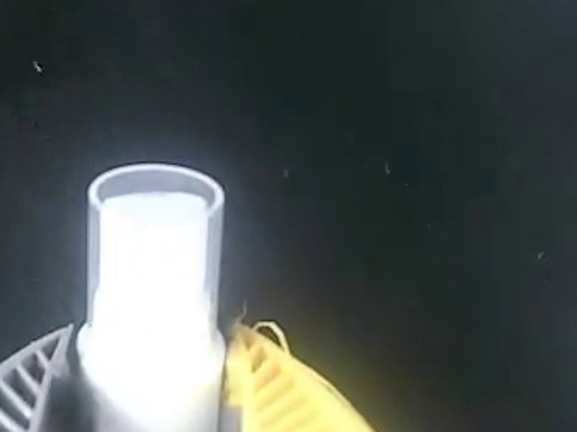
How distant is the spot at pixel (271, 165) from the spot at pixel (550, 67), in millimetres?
About 100 millimeters

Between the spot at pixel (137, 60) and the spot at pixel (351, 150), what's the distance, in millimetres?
About 80 millimeters

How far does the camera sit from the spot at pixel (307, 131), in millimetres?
About 268 millimeters

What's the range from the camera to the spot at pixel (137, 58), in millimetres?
About 265 millimeters

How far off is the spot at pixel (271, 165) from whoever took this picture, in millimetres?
About 266 millimeters

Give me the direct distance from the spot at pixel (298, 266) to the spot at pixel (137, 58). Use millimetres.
About 91 millimeters

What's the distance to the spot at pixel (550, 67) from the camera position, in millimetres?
About 279 millimeters

